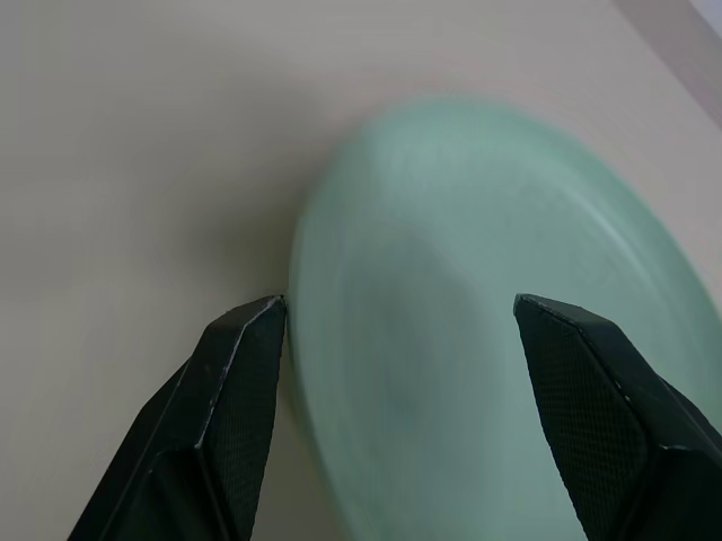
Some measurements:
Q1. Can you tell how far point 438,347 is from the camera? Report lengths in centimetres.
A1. about 13.8 centimetres

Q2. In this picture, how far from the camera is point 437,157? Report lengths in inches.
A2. about 6.6 inches

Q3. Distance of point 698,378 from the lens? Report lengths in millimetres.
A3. about 187 millimetres

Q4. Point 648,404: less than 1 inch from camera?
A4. no

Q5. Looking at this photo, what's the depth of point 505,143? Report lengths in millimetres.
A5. about 191 millimetres

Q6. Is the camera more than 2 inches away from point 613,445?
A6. yes

